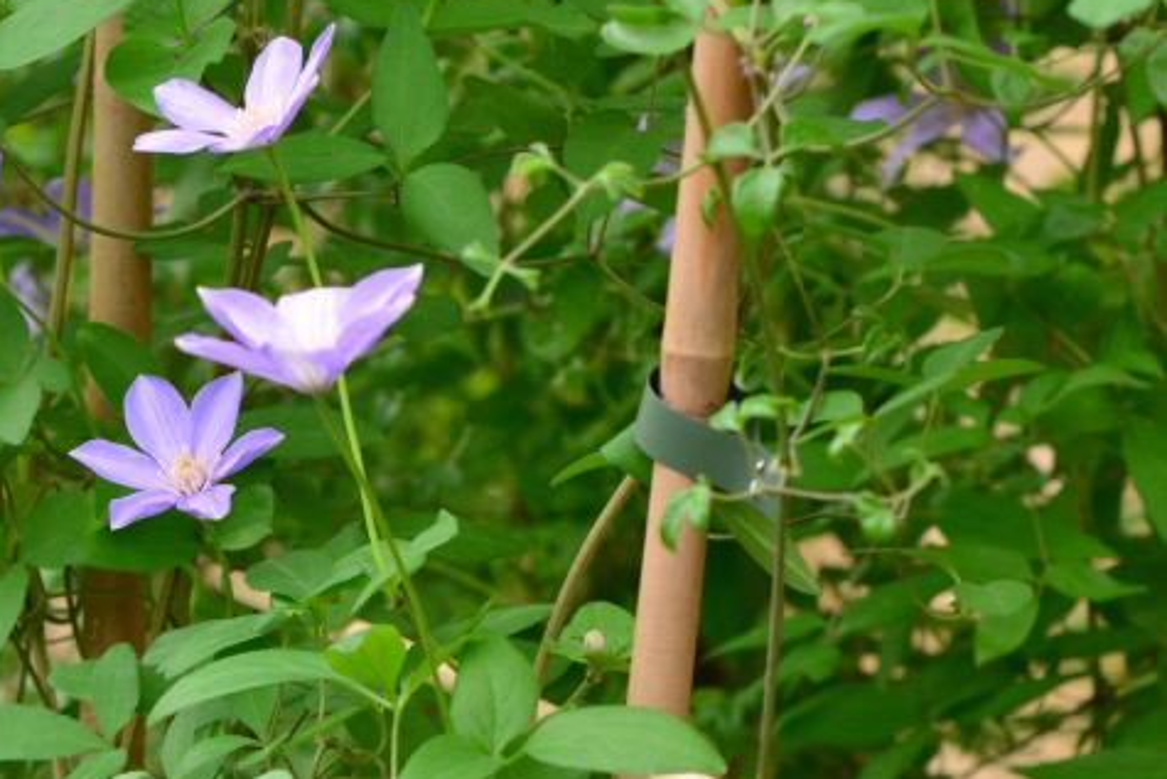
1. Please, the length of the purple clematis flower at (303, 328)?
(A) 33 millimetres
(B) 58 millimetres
(B)
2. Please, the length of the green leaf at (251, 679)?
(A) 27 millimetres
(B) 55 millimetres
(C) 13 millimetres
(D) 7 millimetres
(B)
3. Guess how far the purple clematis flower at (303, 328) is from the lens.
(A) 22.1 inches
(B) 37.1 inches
(B)
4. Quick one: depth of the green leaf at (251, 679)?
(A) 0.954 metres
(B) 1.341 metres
(A)
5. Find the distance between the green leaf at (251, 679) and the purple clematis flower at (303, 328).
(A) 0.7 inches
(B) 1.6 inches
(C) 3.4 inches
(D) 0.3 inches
(C)
